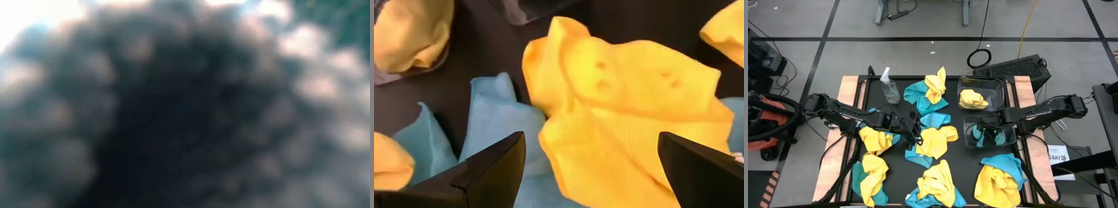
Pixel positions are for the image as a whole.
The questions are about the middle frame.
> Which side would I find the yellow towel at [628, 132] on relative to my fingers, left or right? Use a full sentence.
Horizontally, the yellow towel at [628, 132] is offset from the gripper to the right.
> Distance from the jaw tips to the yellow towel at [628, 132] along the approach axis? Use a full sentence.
In the gripper's forward direction, the gap from the tips to the yellow towel at [628, 132] measures 6.5 cm.
